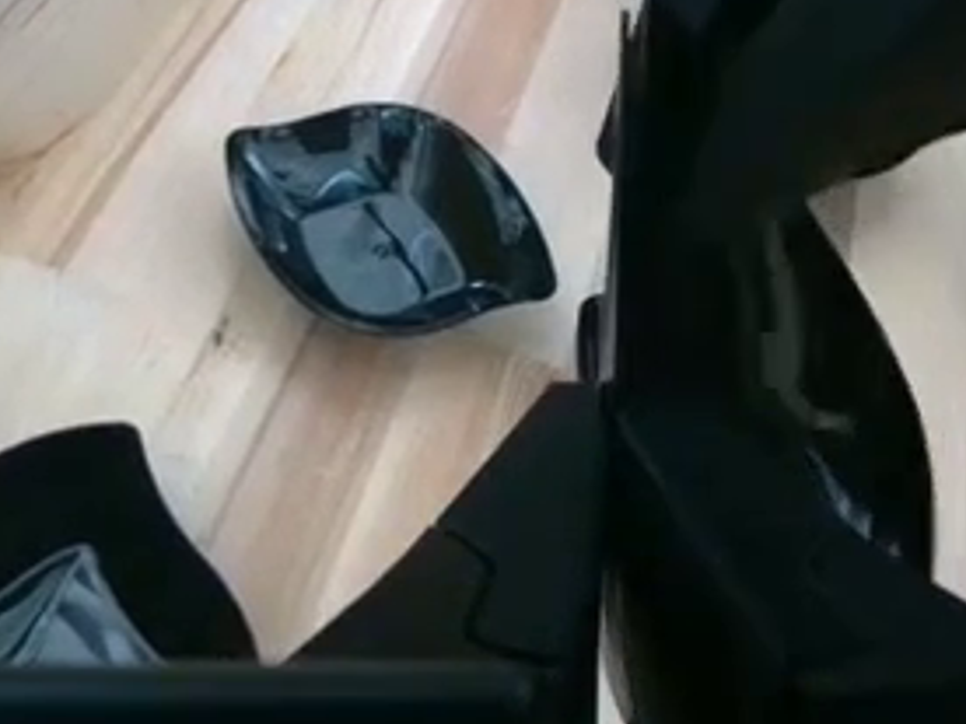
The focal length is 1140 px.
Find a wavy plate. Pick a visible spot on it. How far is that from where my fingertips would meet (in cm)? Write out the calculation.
Where the fingertips would meet: at (609, 443), depth: about 11.0 cm
Wavy plate: at (386, 218), depth: about 36.4 cm
Ahead = object depth - fingertip depth = 36.4 - 11.0 = 25.4 cm
Right of the fingertips: about -4.8 cm
Down from the fingertips: about -2.8 cm
Straight-line distance = sqrt(ahead^2 + right^2 + down^2) = sqrt(25.4^2 + (-4.8)^2 + (-2.8)^2) = 26.0 cm
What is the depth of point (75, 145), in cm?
37.7
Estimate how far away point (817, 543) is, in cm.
7.2
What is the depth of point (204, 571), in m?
0.264
